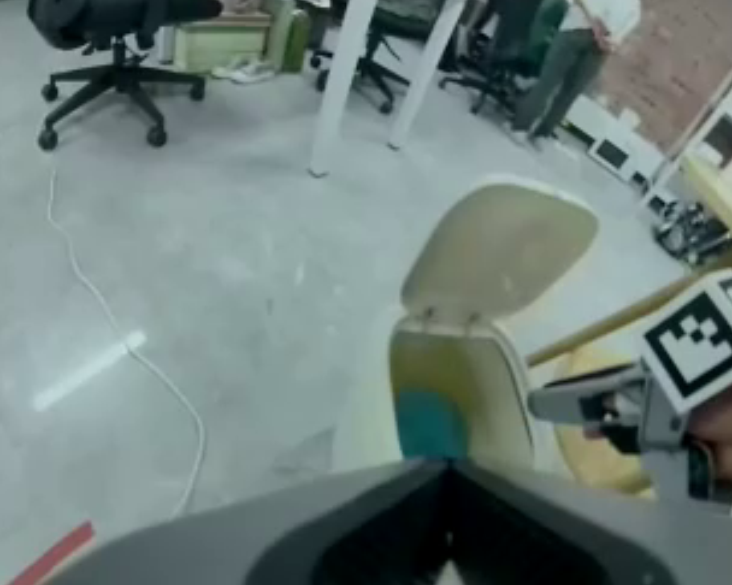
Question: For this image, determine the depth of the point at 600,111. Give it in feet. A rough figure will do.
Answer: Measured from the camera, the point at 600,111 is 9 feet away.

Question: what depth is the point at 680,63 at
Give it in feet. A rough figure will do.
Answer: In camera coordinates, the point at 680,63 has a depth of 7 feet.

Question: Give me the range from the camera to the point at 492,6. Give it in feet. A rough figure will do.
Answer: The point at 492,6 lies at roughly 6 feet from the camera.

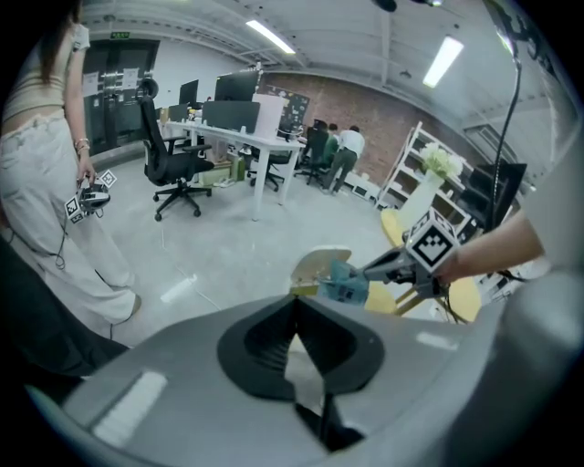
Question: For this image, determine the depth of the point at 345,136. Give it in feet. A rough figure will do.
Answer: Measured from the camera, the point at 345,136 is 6 feet away.

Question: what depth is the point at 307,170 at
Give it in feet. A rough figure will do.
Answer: In camera coordinates, the point at 307,170 has a depth of 10 feet.

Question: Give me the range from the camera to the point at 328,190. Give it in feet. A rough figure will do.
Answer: The point at 328,190 lies at roughly 8 feet from the camera.

